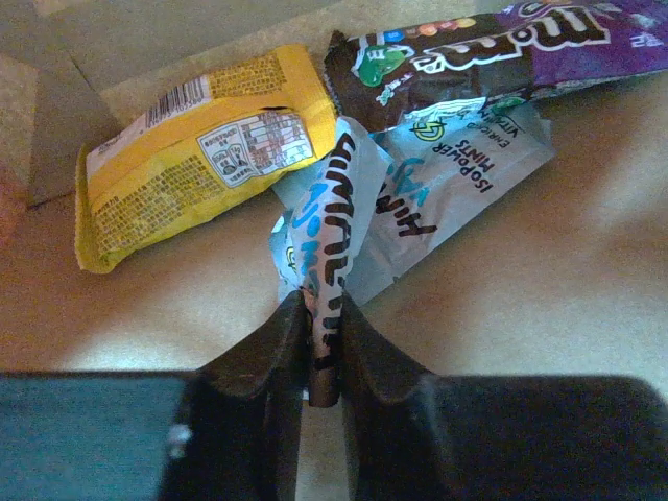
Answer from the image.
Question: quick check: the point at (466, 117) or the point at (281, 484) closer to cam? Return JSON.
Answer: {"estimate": "point at (281, 484)"}

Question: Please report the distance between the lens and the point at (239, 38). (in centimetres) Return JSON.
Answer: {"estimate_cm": 17.2}

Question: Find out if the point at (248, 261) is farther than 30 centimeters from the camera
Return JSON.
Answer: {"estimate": false}

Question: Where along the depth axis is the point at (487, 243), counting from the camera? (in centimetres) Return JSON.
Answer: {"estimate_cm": 15.0}

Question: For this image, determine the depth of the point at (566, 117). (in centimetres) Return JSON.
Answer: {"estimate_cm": 16.2}

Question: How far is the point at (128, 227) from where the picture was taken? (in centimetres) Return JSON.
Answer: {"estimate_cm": 16.6}

